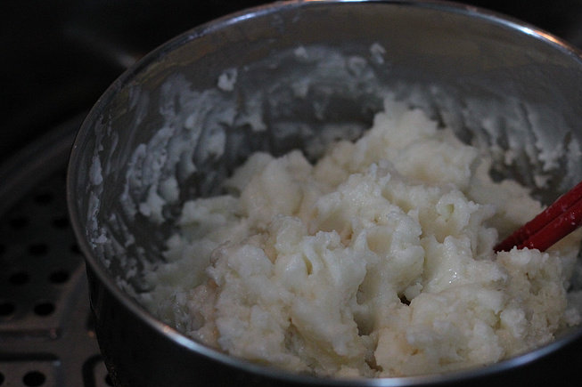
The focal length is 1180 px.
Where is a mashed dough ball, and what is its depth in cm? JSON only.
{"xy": [367, 259], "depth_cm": 31.2}
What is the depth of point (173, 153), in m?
0.365
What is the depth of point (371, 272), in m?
0.318
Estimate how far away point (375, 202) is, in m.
0.328
